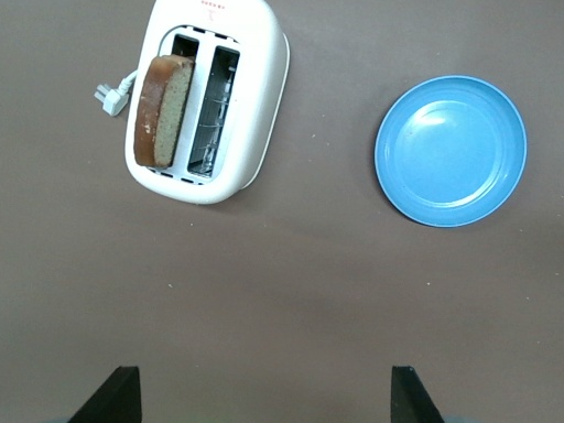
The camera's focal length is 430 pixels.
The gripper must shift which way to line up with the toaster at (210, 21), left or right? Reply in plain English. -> With respect to the fingers, the toaster at (210, 21) is located on the left.
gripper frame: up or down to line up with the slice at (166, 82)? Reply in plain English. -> In the gripper's own frame, the vertical direction toward the slice at (166, 82) is up.
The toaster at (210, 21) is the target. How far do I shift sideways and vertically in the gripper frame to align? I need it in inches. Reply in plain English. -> To line the gripper up with the toaster at (210, 21) in its own frame, it should move 2.7 in to the left and 8.8 in up.
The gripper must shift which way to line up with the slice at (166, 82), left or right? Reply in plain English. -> With respect to the fingers, the slice at (166, 82) is located on the left.
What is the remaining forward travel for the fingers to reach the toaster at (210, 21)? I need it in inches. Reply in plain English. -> Measured along the approach axis, the fingertips are short of the toaster at (210, 21) by 10.2 in.
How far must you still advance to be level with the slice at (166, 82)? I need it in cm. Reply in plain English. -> In the pointing direction, the distance still to close between the jaws and the slice at (166, 82) is 20.9 cm.
